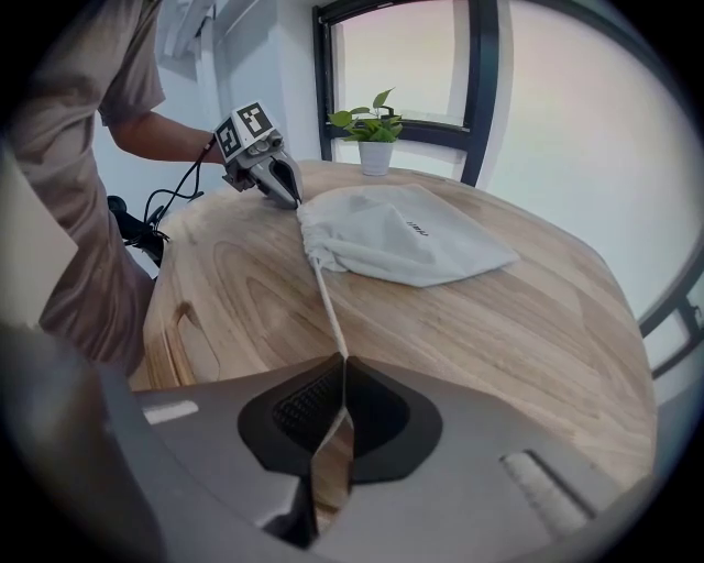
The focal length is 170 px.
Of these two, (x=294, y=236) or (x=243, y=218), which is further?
(x=243, y=218)

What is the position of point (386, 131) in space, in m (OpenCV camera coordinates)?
(0.091, -0.379, 0.338)

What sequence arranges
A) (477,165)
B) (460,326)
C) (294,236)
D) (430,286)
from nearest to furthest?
1. (460,326)
2. (430,286)
3. (294,236)
4. (477,165)

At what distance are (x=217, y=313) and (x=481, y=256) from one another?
301 mm

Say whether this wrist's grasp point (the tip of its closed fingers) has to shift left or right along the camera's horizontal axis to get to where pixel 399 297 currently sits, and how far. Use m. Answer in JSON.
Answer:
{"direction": "right", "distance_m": 0.051}

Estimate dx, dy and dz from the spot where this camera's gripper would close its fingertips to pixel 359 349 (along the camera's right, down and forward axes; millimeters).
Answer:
(13, -2, 10)

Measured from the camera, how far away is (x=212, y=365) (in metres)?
0.10

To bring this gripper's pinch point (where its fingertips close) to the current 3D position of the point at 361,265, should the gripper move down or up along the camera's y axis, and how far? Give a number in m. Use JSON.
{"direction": "up", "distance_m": 0.068}

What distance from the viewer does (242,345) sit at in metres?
0.12

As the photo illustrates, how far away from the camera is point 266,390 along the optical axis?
56 mm

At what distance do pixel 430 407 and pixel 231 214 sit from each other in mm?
424

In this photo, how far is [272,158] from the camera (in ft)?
0.79

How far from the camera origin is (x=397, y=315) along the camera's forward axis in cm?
13.5

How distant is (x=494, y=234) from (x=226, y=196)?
0.68 m

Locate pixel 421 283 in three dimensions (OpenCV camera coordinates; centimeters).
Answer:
(7.0, 0.4, 15.9)

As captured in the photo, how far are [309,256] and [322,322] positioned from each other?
8.3cm

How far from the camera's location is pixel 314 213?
0.24m

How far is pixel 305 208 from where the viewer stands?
0.25 meters

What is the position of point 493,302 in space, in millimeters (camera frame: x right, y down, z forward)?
(143, 24, 137)

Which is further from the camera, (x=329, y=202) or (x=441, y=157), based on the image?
(x=441, y=157)

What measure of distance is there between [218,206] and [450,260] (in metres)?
0.53

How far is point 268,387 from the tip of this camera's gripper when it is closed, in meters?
0.06

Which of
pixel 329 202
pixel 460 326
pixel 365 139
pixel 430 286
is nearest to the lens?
pixel 460 326

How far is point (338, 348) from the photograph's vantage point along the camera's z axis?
0.382 feet

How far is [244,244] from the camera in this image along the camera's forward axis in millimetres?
218

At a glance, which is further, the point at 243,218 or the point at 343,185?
the point at 343,185

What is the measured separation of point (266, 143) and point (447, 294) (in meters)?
0.35
